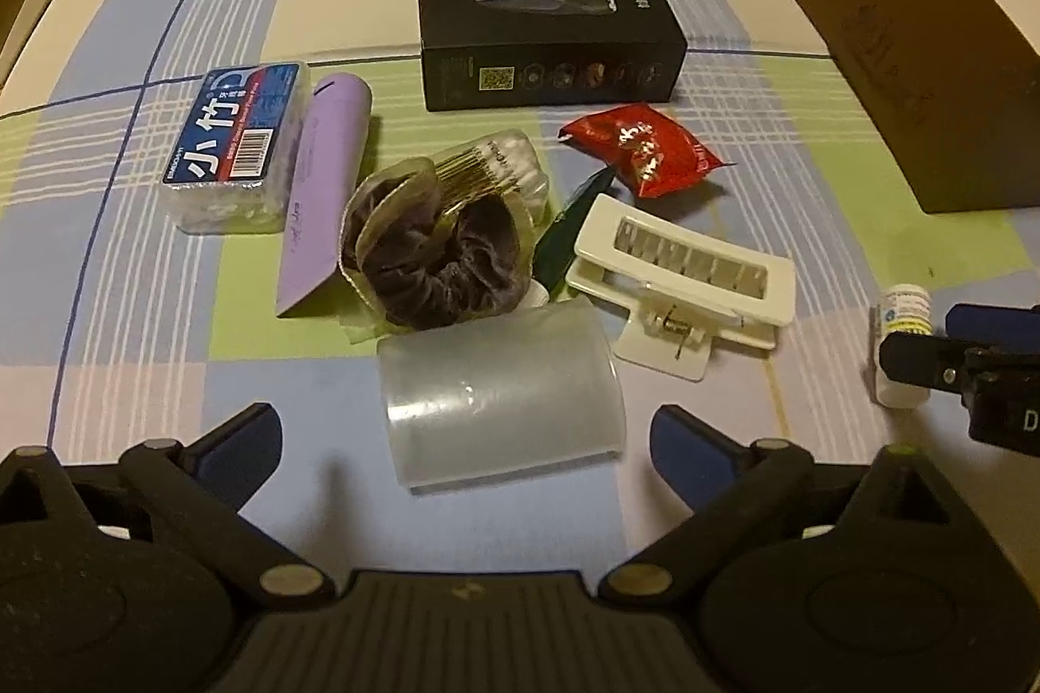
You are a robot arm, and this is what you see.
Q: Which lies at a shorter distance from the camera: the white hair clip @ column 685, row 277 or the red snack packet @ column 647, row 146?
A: white hair clip
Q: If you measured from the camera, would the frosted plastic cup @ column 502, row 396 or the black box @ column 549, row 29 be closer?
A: frosted plastic cup
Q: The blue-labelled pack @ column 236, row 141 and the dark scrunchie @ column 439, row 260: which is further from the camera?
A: blue-labelled pack
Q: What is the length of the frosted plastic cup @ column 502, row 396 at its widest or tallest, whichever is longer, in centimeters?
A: 7.2
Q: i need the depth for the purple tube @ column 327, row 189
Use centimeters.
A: 22.9
